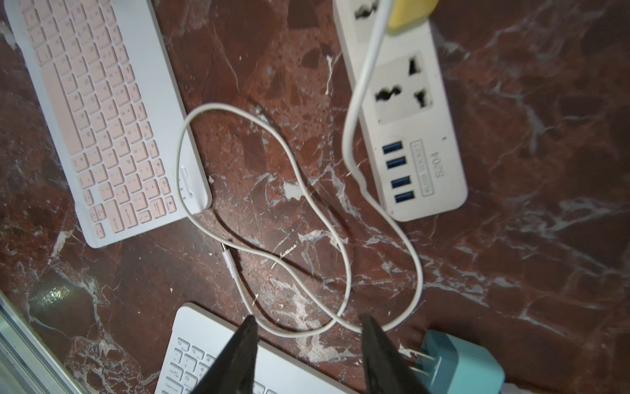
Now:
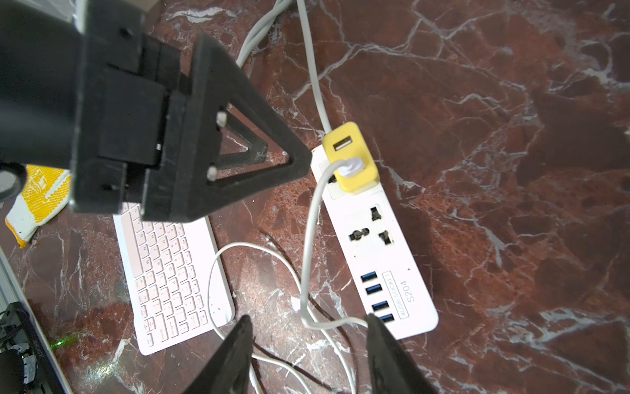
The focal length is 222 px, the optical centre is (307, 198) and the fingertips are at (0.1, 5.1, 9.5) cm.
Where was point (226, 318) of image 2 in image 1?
[200, 205]
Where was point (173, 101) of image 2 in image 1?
out of view
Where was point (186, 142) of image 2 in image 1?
out of view
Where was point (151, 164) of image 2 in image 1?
out of view
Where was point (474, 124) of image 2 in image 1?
out of view
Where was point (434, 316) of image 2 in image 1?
[463, 193]
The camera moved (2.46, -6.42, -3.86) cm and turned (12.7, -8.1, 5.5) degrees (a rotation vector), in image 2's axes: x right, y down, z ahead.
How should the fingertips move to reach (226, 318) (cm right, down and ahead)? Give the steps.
Match in image 1: (200, 205)
Lens distortion: small, but non-square pixels can throw off triangulation
Depth ~ 24.3 cm
Right of the camera ~ -8.9 cm
Down from the camera ~ 12.3 cm
From the fingertips = (right, down, depth) - fingertips = (-8.9, 12.3, 24.3) - (0.1, 5.1, 9.5) = (-9.0, 7.2, 14.8) cm
Between the fingers? no
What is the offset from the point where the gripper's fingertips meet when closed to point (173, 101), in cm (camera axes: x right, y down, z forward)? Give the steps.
Match in image 1: out of view, so can't triangulate
Depth ~ 7.9 cm
Right of the camera ~ -4.8 cm
Down from the camera ~ -3.2 cm
From the fingertips = (right, down, depth) - fingertips = (-4.8, -3.2, 7.9) - (0.1, 5.1, 9.5) = (-4.9, -8.3, -1.6) cm
Between the fingers? no
